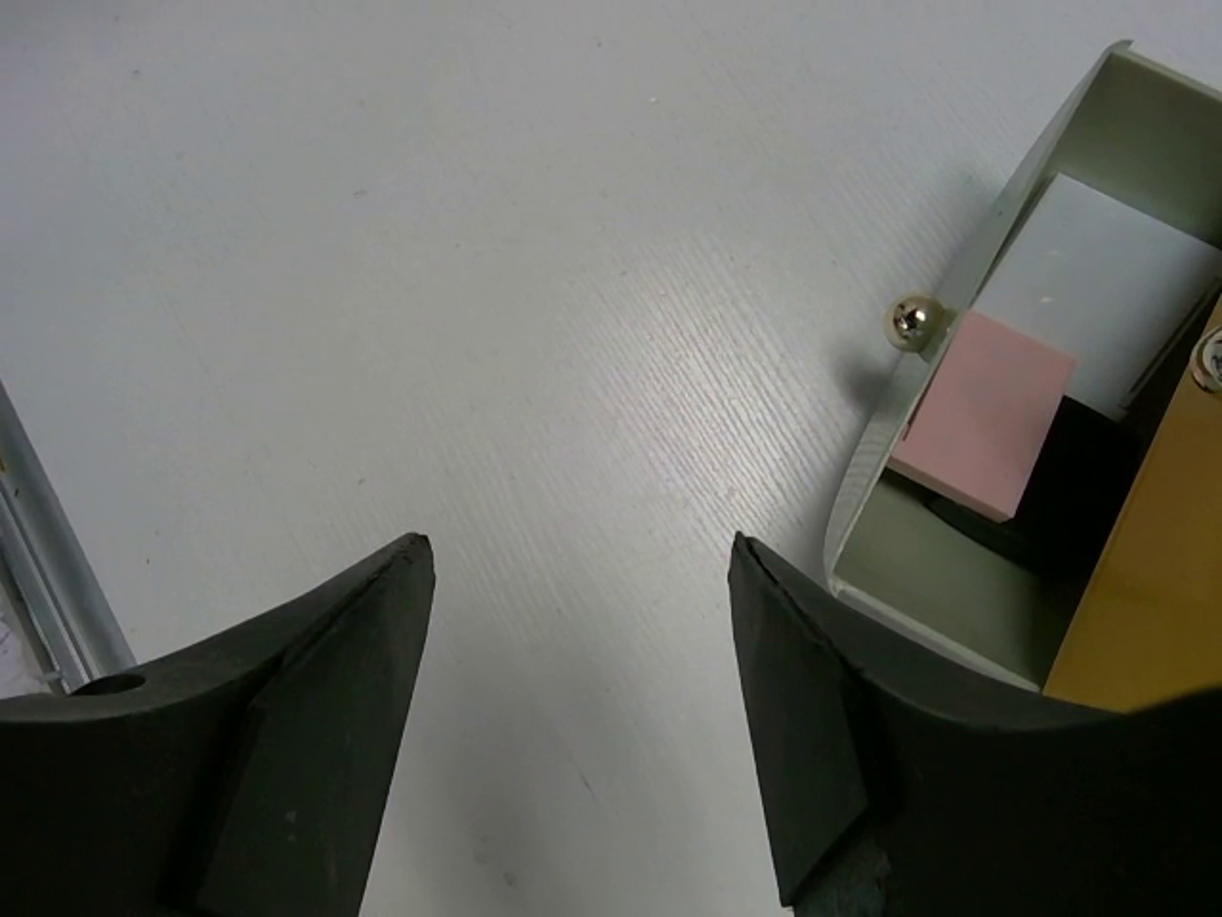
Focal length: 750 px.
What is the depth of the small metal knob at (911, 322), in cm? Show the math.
True span ≈ 2.2 cm
Endpoints: (891, 343), (934, 300)
Span in pixels = √((934 − 891)² + (343 − 300)²) = 61 px
Distance from the camera = focal length × true span ÷ span in pixels = 750 × 2.2 ÷ 61 = 27.0 cm
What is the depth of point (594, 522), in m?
0.343
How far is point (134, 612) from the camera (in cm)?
35.1
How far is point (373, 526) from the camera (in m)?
0.349
